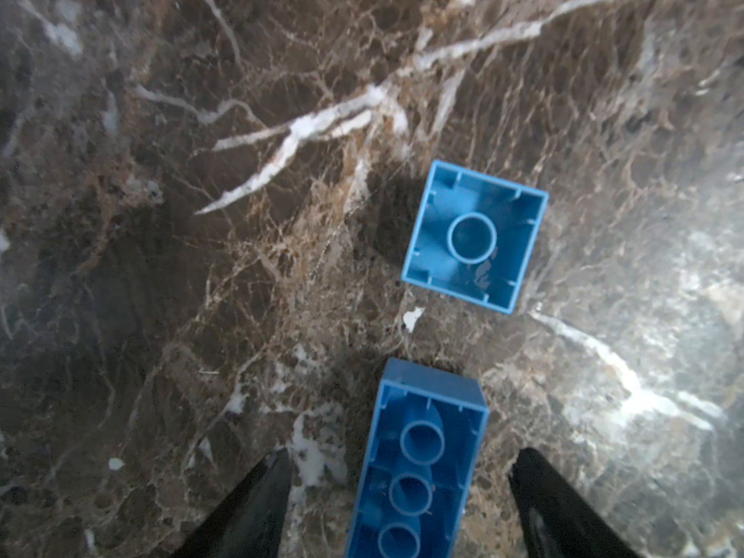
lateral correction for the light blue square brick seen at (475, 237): Right
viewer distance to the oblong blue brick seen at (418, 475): 3.8 inches
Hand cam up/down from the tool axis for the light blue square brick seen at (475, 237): Up
